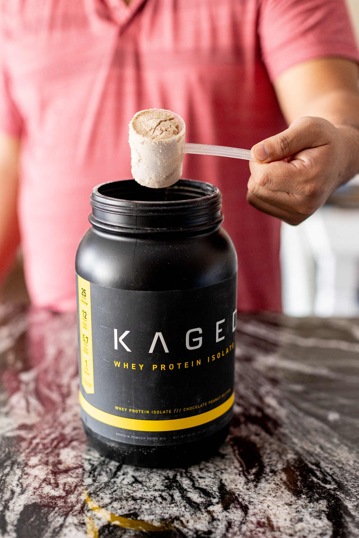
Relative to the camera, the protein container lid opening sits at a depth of 73 cm.
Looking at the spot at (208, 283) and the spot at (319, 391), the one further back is the spot at (319, 391).
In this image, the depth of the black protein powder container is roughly 74 cm.
